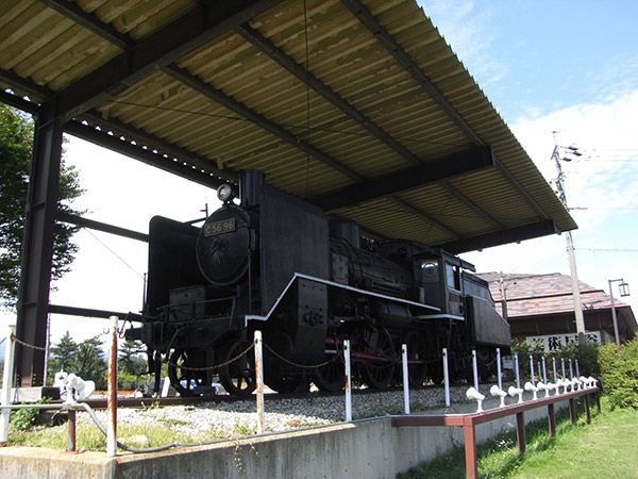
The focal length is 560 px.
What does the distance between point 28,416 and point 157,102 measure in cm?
605

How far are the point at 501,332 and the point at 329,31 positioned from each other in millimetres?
11513

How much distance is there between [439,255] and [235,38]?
7.29 meters

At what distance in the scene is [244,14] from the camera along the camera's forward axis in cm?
733

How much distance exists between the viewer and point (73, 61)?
880cm

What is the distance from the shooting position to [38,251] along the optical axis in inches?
340

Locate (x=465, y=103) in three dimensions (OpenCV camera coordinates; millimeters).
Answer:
(2782, -2580, 10664)

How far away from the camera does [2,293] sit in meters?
19.0

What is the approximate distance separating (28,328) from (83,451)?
5187 mm

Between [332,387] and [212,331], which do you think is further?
[332,387]

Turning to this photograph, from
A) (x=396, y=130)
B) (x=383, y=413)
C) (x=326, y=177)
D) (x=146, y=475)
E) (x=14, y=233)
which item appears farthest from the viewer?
(x=14, y=233)

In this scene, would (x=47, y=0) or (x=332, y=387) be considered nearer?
(x=47, y=0)

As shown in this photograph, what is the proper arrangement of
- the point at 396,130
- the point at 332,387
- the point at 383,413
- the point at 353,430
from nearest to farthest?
the point at 353,430 < the point at 383,413 < the point at 332,387 < the point at 396,130

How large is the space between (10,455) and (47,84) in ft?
23.1

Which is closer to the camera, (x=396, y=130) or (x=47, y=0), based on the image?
(x=47, y=0)

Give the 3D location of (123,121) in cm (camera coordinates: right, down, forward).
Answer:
(-378, -228, 1085)

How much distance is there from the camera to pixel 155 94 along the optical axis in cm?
996

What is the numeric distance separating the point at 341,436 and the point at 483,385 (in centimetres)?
867

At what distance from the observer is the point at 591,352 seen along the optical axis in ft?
58.7

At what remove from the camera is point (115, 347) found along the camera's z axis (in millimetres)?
3887

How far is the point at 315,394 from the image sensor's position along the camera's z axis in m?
8.57

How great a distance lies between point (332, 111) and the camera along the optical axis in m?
10.9

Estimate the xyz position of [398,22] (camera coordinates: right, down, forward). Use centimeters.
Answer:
(117, -319, 827)
